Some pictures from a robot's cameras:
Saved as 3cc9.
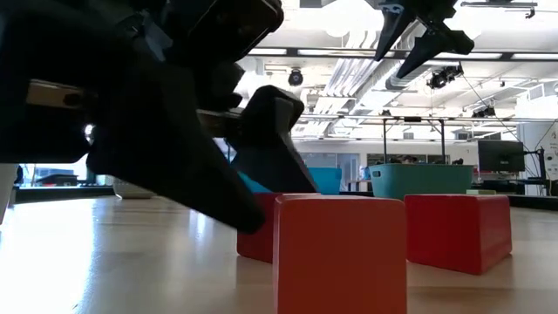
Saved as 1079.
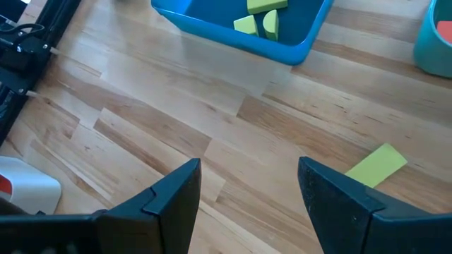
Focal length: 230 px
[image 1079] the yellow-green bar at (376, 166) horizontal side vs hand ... right
